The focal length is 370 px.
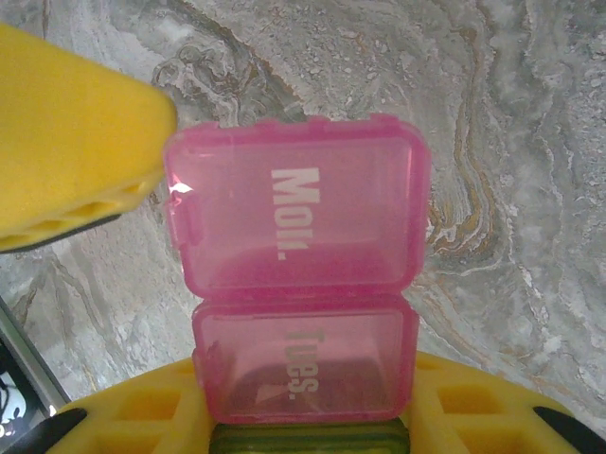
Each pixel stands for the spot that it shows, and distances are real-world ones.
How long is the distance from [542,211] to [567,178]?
0.062 ft

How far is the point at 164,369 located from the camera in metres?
0.080

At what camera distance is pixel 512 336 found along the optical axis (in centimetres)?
17.9

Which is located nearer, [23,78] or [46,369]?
[23,78]

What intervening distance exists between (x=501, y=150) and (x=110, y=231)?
292 millimetres

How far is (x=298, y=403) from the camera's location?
68 mm

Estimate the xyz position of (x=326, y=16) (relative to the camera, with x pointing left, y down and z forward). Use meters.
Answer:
(-0.014, -0.136, 0.237)

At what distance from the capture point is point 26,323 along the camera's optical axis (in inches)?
13.68

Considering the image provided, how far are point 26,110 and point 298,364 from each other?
0.225 ft

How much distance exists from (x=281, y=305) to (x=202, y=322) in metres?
0.014

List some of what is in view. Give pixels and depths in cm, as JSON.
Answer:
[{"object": "containers", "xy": [303, 359], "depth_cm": 6.6}, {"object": "pink lid", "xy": [298, 218], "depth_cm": 6.0}]

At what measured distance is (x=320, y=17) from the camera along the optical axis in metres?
0.239

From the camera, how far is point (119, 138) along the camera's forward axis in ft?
0.239

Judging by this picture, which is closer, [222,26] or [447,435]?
[447,435]

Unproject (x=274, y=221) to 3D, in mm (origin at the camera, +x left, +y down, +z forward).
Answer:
(5, -1, 61)

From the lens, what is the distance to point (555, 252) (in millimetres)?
174

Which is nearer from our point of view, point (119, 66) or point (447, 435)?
point (447, 435)

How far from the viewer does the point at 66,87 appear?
0.072m
